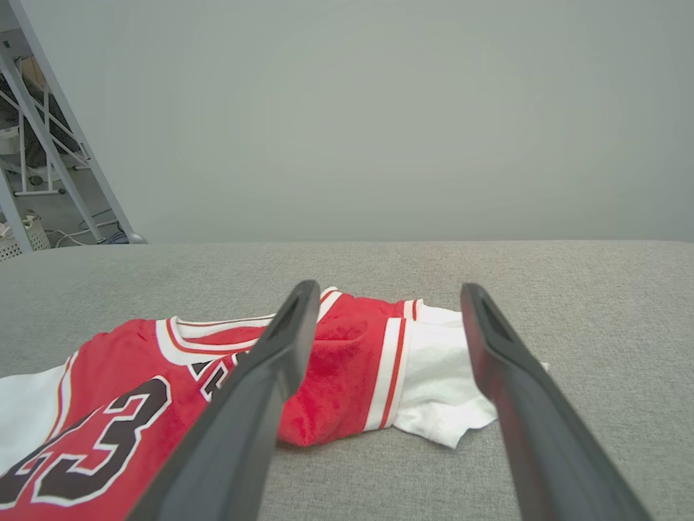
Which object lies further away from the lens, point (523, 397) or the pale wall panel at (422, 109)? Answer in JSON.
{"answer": "pale wall panel at (422, 109)"}
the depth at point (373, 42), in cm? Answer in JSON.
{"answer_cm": 51.5}
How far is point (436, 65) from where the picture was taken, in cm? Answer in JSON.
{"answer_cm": 50.9}
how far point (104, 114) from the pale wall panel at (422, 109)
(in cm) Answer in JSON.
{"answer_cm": 60.5}
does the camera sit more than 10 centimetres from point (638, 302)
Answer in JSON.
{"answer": true}
